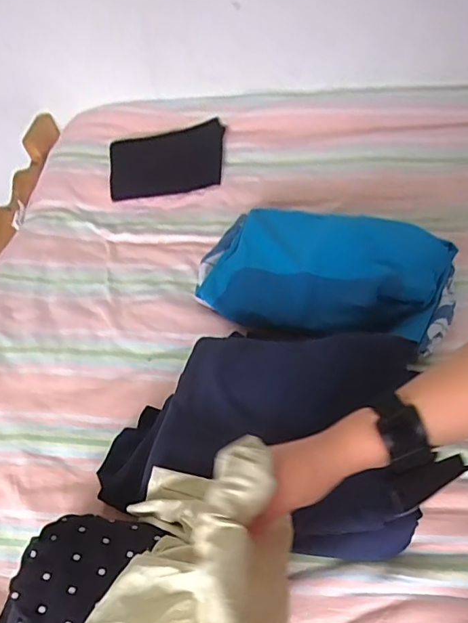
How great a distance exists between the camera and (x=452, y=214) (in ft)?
3.027

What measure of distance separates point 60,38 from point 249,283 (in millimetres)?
717

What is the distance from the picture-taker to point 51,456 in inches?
29.48

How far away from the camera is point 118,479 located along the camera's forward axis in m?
0.668

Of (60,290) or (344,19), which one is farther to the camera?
(344,19)

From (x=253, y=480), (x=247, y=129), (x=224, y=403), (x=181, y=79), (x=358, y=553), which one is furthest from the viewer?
(x=181, y=79)

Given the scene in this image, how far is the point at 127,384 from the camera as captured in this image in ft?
2.674

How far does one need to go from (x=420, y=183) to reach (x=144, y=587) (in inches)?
34.12

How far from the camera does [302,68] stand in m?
1.384

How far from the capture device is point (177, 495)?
21.28 inches

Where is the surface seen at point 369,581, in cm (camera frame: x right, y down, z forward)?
(16.6, 33.2, 52.7)

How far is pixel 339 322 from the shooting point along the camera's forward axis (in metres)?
0.741

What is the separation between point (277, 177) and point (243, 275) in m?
0.313

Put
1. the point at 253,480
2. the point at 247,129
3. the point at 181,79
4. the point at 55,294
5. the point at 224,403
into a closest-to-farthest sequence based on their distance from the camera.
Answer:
the point at 253,480
the point at 224,403
the point at 55,294
the point at 247,129
the point at 181,79

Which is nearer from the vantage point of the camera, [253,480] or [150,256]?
[253,480]

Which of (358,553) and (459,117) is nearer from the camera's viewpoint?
(358,553)

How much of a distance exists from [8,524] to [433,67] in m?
1.255

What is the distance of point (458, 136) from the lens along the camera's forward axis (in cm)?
100.3

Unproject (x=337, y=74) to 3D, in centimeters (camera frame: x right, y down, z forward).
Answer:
(26.5, -52.7, 138.6)

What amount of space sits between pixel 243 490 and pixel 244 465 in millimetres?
19

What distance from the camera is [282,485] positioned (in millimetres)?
380

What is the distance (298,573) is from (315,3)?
3.566 ft

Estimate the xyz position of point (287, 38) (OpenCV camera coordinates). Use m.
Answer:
(0.133, -0.553, 1.295)
